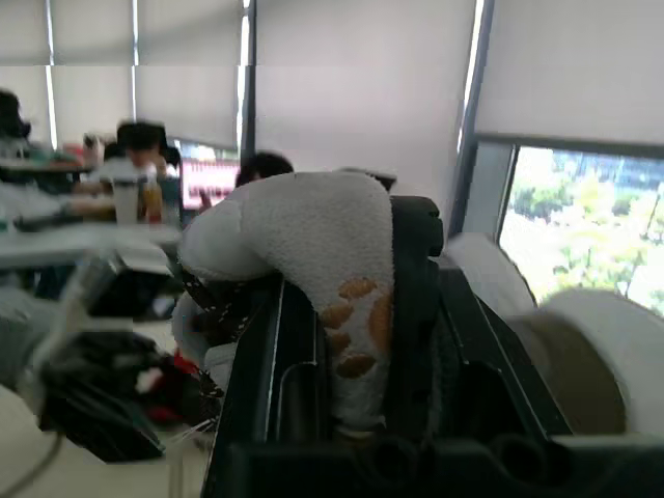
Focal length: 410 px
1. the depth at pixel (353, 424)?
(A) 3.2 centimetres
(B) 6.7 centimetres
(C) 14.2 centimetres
(B)
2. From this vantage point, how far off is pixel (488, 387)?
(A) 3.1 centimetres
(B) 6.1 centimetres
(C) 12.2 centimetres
(B)
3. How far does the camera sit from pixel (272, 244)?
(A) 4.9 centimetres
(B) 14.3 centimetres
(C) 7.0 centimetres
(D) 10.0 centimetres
(C)
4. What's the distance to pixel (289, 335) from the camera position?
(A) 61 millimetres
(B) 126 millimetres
(A)
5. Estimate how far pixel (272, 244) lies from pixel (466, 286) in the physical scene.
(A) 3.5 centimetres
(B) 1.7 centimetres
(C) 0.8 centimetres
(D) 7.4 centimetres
(A)
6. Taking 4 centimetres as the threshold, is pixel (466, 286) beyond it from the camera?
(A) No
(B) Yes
(B)
